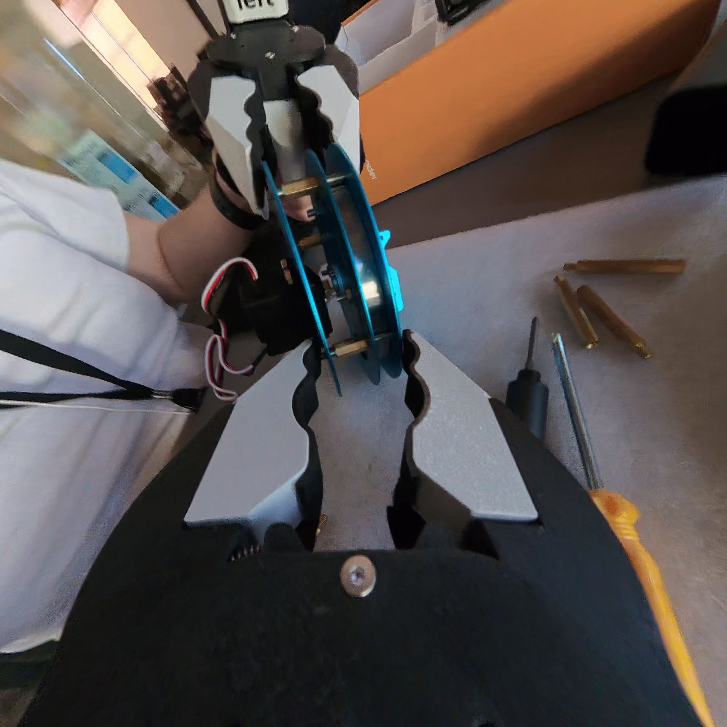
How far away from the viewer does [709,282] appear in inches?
5.26

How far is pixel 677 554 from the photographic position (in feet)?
0.33

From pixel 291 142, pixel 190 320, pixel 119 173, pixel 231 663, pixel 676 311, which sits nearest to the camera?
pixel 231 663

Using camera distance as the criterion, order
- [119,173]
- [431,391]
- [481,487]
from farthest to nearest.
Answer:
[119,173], [431,391], [481,487]

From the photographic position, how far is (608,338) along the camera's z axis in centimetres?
14.2

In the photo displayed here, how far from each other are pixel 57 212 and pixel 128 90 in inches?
125.91

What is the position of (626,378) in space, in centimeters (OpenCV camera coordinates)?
(11.3, 0.7, 13.1)

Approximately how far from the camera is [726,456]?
4.12 inches

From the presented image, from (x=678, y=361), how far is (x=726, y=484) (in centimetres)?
4.8

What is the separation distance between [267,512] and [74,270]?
1.134 ft

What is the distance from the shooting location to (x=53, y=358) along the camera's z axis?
0.805ft

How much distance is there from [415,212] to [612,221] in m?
0.15

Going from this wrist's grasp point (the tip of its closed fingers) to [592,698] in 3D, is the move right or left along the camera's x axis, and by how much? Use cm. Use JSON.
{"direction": "right", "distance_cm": 3.1}

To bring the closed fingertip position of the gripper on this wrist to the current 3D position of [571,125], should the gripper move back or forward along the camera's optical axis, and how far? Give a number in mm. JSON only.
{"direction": "forward", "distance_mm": 79}

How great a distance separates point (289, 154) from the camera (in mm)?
208

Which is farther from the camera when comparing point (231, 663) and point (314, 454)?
point (314, 454)

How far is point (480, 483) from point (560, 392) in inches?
3.82

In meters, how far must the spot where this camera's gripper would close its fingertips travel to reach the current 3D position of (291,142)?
0.15

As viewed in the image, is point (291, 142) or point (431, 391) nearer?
point (431, 391)

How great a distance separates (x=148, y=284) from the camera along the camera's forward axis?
38.4cm

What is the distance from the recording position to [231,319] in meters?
0.32

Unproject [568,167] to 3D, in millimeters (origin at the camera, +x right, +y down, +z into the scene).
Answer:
(143, -137, 213)

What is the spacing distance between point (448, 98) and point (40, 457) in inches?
15.98

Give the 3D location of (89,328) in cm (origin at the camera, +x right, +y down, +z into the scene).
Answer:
(-24.7, -3.2, 27.5)

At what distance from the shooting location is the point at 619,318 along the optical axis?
13.9 centimetres

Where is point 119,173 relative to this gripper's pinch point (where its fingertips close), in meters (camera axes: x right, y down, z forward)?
(-1.764, -1.365, 2.056)

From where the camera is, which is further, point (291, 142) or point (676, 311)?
point (291, 142)
